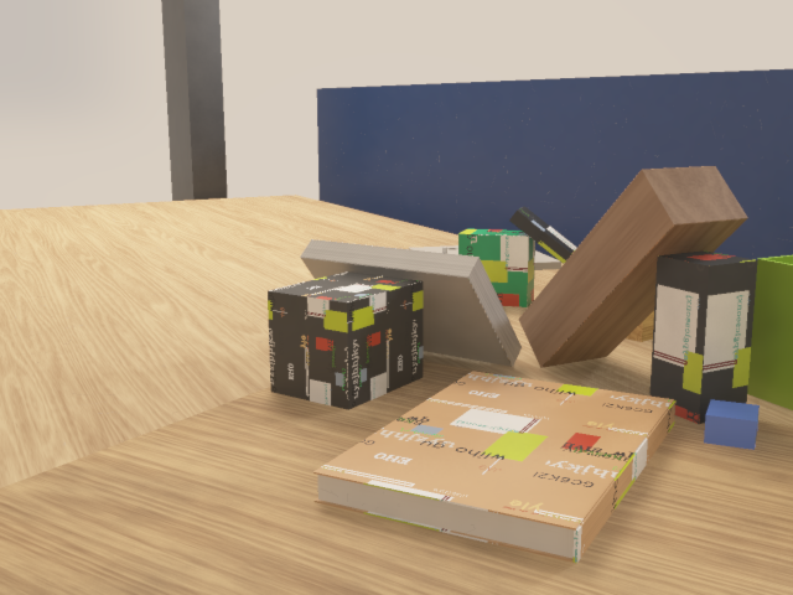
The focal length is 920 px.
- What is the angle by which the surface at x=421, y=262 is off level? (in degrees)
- 40°
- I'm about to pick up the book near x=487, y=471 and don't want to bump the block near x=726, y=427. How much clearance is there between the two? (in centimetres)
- 2 centimetres
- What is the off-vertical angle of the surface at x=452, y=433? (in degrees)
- 90°
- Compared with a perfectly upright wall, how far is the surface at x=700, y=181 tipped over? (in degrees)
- 44°
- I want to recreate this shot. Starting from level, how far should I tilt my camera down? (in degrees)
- 12°
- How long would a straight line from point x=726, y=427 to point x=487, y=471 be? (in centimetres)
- 17 centimetres
